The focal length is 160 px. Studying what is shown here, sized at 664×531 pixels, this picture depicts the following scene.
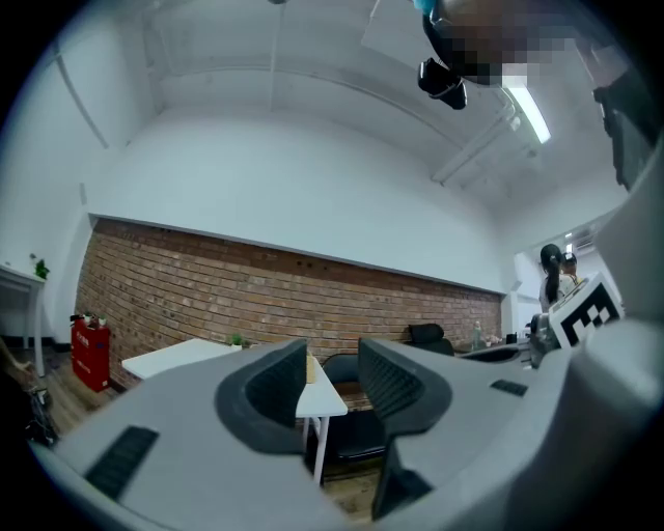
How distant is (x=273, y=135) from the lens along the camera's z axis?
3.765 ft

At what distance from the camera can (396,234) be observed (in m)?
1.225

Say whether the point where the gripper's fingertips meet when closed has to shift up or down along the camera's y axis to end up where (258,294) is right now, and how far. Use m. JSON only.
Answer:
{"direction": "down", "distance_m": 0.140}

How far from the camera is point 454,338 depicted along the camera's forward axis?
1.318 meters

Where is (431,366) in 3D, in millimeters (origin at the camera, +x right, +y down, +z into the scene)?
(49, 51, 62)

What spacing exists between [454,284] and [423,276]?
55.3 centimetres

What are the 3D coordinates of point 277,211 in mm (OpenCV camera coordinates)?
(-366, -355, 980)

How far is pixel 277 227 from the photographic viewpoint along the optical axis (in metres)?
0.952

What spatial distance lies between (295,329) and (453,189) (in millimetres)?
2704

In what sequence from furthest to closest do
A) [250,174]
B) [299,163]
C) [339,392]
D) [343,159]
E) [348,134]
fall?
[348,134], [343,159], [299,163], [250,174], [339,392]

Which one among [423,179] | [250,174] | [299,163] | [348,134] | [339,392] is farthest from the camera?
[423,179]

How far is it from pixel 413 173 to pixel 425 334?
1.721 metres

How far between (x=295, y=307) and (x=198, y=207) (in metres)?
0.941

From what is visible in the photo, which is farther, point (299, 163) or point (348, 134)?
point (348, 134)

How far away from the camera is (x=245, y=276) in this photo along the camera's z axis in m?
0.955

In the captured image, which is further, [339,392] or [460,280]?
[460,280]

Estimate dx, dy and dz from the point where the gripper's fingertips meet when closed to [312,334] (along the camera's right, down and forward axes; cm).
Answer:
(-13.8, 41.0, 86.6)

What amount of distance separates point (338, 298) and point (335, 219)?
0.563m

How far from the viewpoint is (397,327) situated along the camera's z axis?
45.79 inches

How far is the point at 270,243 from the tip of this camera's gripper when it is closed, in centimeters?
91.5

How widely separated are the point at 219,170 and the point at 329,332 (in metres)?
1.439

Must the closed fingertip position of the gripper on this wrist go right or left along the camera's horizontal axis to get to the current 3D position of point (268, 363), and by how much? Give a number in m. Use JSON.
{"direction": "left", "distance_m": 0.043}

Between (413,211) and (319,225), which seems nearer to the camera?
(319,225)

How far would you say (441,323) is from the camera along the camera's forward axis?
131.1 cm

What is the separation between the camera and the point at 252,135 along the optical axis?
1089 millimetres

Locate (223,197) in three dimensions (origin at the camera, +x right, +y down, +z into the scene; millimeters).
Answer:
(-740, -455, 892)

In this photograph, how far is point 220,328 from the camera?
819 mm
